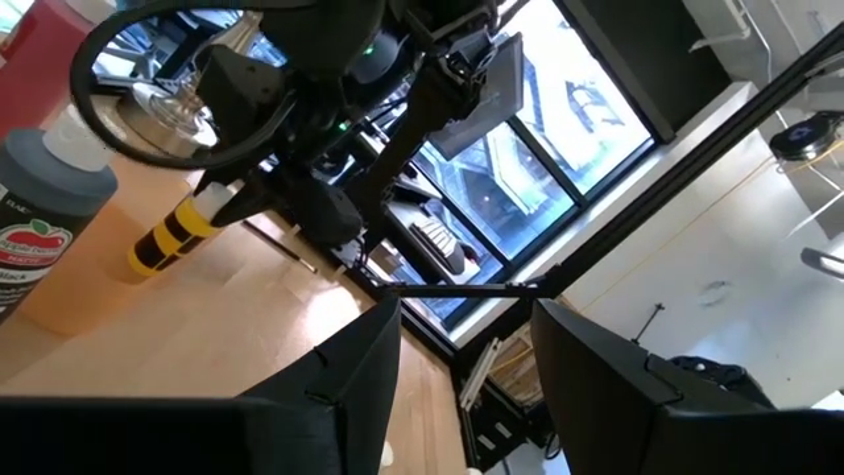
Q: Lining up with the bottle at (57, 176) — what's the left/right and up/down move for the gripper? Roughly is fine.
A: left 19 cm, then up 1 cm
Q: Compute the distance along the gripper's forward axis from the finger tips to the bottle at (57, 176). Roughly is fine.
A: 11 cm
